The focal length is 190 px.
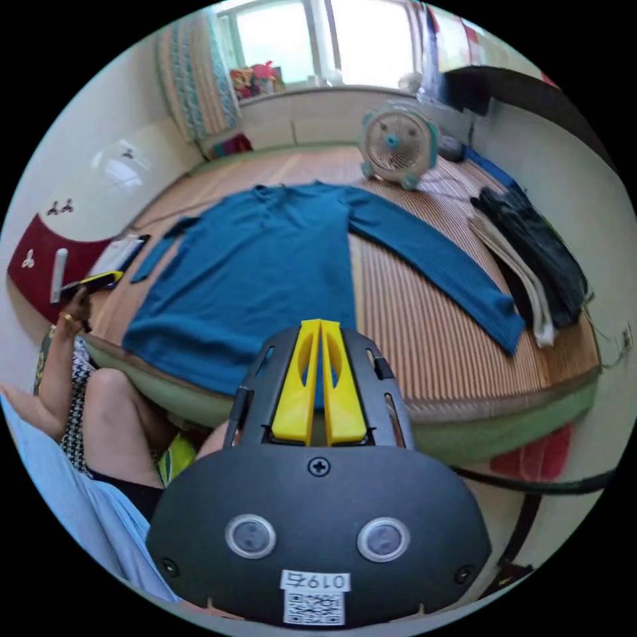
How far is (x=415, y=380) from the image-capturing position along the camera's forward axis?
0.803 ft

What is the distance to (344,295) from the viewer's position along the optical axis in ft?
1.069

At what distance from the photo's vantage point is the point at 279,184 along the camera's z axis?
0.630m

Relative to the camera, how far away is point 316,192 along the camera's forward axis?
522 millimetres

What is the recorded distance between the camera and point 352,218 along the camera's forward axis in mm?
420

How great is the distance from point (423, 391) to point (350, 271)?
0.805 feet

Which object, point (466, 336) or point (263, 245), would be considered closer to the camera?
point (466, 336)

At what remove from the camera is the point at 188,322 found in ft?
1.105

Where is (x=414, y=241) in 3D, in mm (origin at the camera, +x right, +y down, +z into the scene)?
(216, -191, 372)

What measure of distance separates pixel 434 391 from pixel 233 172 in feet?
4.540

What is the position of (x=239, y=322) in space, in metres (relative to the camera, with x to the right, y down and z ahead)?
(-0.154, -0.004, 0.331)

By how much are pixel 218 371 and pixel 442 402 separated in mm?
366

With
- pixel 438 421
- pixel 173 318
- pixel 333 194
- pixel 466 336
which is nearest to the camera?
pixel 438 421

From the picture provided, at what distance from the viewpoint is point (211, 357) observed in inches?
11.95

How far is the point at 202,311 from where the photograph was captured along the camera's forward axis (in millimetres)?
350

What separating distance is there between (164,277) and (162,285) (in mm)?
27

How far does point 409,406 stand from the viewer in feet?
0.737

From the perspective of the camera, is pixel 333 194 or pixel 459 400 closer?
pixel 459 400

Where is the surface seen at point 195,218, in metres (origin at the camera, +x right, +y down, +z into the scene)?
(-0.455, -0.382, 0.520)

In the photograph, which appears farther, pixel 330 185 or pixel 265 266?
pixel 330 185

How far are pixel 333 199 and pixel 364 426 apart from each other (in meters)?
0.595

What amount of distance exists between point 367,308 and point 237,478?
0.986ft

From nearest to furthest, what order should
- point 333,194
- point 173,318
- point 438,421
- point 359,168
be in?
point 438,421, point 173,318, point 333,194, point 359,168
